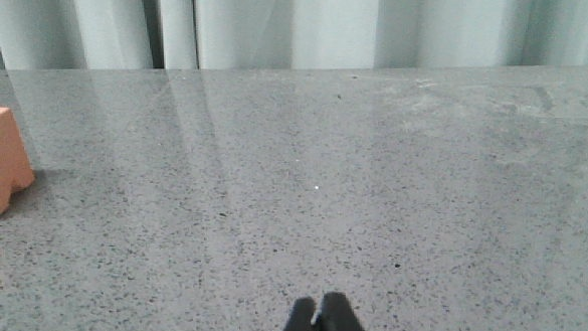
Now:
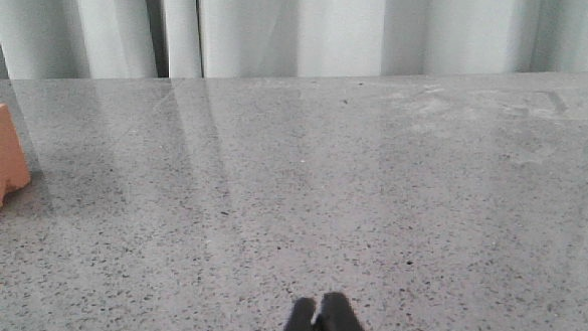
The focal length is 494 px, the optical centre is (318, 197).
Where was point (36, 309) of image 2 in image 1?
[48, 311]
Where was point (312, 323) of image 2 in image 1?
on the gripper
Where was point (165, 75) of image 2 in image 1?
[161, 66]
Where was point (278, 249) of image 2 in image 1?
[274, 251]
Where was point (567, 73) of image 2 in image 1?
[556, 67]
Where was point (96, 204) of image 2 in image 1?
[100, 205]
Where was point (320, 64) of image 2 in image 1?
[314, 57]
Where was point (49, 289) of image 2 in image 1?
[59, 291]
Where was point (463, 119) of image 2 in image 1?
[453, 116]
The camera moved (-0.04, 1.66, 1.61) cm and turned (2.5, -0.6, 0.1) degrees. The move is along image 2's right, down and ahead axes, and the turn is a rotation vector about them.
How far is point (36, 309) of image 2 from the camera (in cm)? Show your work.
Same point in image 1: (48, 311)
Lens distortion: small
Corrected for the turn = (48, 311) rotated by (-2.5, 0.6, -0.1) degrees = (52, 334)
Disparity in y = 334 - 309 = 25 px
Pixels from centre = 334 - 197 = 137 px
Depth = (focal length × move down - pixels from centre × move ahead) / disparity = (494 × 1.66 - 137 × 1.61) / 25 = (820.04 - 220.57) / 25 = 599.47 / 25 = 24.0 cm
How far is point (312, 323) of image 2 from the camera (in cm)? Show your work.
Same point in image 1: it moves with the camera, so can't triangulate
Depth by eye ≈ 9.7 cm
